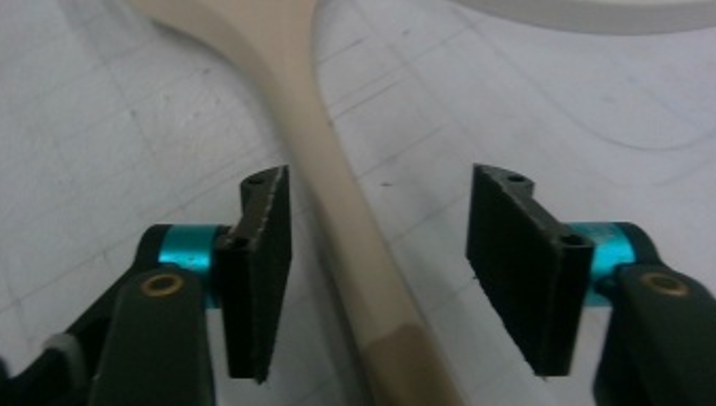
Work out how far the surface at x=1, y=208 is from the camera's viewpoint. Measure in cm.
12.3 centimetres
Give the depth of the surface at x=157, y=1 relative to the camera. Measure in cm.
12.9 centimetres
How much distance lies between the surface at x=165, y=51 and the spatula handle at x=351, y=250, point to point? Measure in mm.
89 millimetres
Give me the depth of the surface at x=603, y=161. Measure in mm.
127 millimetres
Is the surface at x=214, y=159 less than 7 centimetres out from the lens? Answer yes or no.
no
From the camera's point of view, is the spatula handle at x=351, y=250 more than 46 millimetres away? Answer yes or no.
yes
